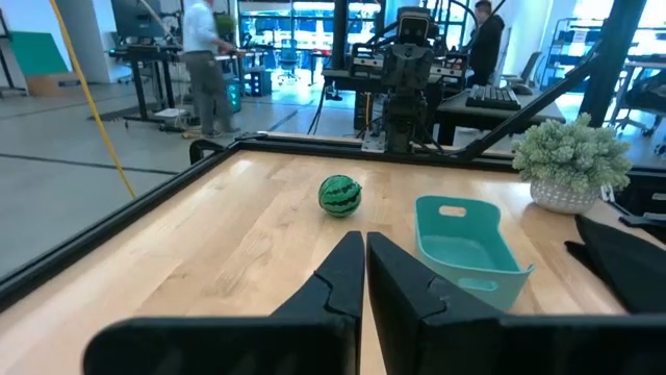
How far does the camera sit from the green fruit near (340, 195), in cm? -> 46.2 centimetres.
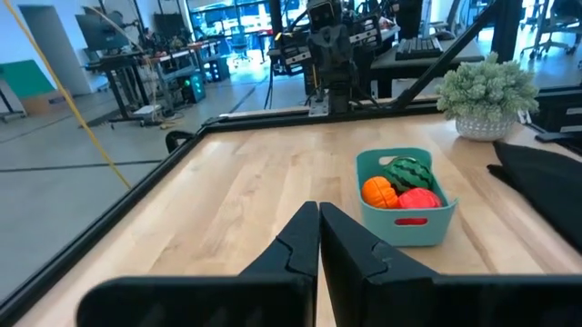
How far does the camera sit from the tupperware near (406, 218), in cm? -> 31.2 centimetres.
